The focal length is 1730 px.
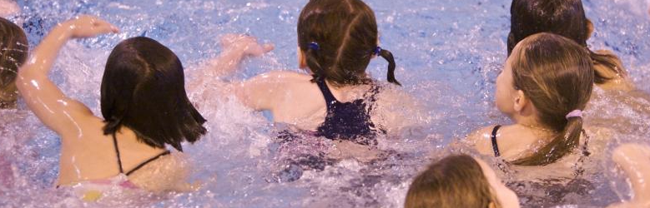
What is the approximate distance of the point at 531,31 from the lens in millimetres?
7007

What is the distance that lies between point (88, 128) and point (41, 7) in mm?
4825

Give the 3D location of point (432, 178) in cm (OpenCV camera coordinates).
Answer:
(27, 19, 431)

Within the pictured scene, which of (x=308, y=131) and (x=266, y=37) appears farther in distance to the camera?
(x=266, y=37)

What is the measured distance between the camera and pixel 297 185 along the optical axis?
20.7 feet

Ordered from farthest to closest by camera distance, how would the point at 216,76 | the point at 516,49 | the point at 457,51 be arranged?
the point at 457,51
the point at 216,76
the point at 516,49

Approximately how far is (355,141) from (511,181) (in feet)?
3.25

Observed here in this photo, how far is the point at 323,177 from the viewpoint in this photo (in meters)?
6.34

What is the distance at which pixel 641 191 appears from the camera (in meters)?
4.70

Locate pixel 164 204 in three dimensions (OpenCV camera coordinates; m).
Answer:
(-0.54, 0.34, 5.88)

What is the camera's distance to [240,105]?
711 centimetres

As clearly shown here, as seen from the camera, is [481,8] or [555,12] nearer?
[555,12]

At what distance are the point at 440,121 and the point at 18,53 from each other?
1.92 meters

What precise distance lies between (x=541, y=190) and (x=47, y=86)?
177 centimetres

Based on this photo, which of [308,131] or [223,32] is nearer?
[308,131]

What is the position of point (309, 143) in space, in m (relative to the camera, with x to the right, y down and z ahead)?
(-0.06, 0.15, 6.70)

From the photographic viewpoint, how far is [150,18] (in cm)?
1021

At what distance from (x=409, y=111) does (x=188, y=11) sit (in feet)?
11.6

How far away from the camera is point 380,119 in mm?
6909

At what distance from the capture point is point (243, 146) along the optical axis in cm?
700

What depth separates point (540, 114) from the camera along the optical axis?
18.9ft

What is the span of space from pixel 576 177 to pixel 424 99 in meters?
2.13

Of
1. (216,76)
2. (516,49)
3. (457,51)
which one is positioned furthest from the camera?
(457,51)
